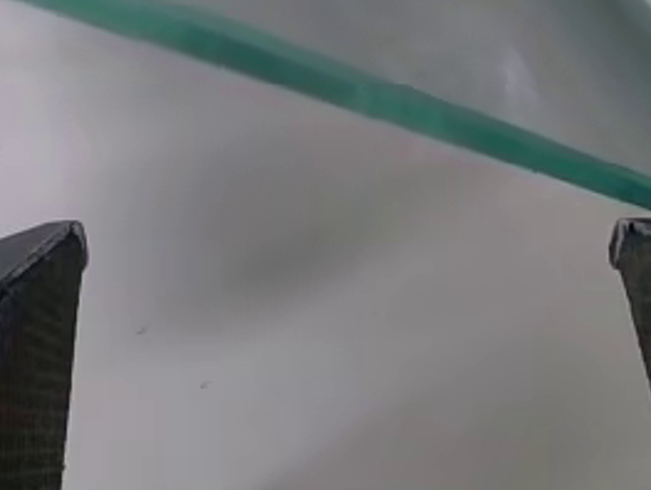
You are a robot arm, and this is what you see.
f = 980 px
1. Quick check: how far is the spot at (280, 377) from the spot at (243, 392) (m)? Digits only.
0.006
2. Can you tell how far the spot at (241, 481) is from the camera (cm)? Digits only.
13.7
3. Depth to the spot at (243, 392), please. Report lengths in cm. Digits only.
14.6
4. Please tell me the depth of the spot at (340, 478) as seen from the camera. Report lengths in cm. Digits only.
13.9
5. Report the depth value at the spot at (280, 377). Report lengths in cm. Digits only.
14.8
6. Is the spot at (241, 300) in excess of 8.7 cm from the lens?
yes
